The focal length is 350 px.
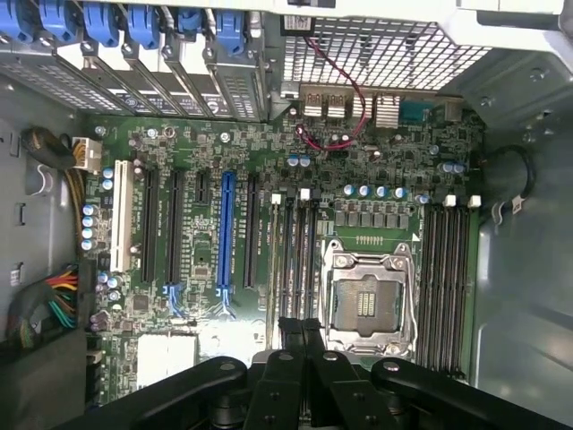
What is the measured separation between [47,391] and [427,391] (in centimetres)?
23.4

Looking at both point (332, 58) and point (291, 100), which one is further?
point (291, 100)

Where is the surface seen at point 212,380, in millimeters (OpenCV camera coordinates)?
(-19, 42, 92)

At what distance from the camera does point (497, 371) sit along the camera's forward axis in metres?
0.26

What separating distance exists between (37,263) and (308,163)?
0.680 ft

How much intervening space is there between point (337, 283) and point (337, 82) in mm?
153

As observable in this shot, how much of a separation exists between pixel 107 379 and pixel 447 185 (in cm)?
32.1

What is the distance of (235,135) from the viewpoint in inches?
11.26

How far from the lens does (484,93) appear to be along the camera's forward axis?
0.721ft

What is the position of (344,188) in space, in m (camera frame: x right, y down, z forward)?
(0.046, -0.024, 0.280)

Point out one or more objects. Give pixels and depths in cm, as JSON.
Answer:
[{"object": "open processor socket", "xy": [369, 296], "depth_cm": 28.7}, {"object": "main board", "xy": [179, 143], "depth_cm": 28.5}]

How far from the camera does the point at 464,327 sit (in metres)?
0.29

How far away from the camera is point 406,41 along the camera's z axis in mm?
185

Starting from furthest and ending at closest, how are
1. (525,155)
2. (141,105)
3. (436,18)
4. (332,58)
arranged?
1. (141,105)
2. (525,155)
3. (332,58)
4. (436,18)

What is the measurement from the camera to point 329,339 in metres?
0.28

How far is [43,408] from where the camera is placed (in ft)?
0.71

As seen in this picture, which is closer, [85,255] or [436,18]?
[436,18]

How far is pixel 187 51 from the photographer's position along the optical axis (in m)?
0.18
